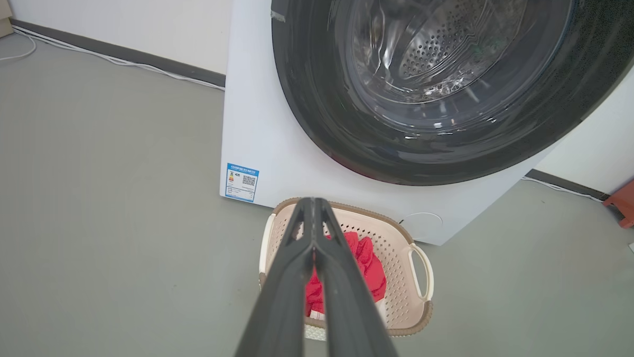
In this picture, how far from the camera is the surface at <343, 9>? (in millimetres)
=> 328 mm.
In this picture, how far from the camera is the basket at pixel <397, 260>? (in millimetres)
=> 538 mm.
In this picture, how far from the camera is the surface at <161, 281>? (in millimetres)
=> 472 mm.
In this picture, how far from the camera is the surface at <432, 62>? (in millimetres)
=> 409 mm.
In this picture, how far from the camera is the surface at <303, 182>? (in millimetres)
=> 557 mm.
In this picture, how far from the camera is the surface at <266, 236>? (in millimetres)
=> 416 mm.
